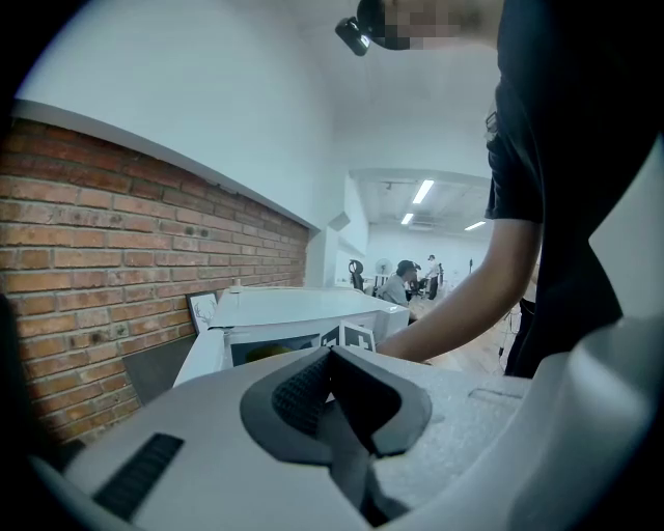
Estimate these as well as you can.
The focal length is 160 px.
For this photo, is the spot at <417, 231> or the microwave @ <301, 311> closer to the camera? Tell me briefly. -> The microwave @ <301, 311> sits closer.
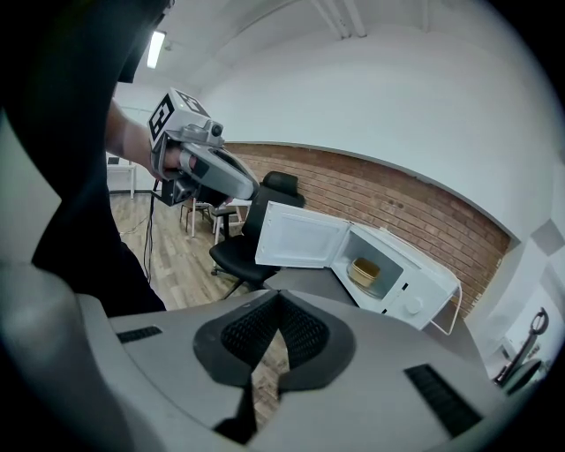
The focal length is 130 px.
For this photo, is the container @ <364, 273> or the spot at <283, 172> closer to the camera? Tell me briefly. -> The container @ <364, 273> sits closer.
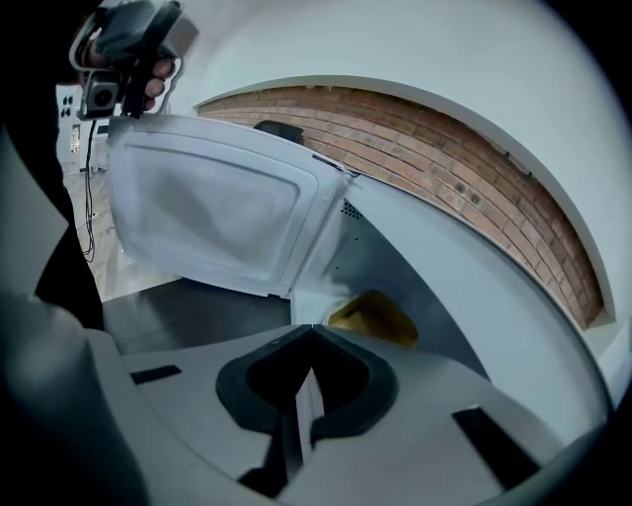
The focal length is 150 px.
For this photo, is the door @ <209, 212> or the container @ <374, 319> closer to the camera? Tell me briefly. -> The door sits closer.
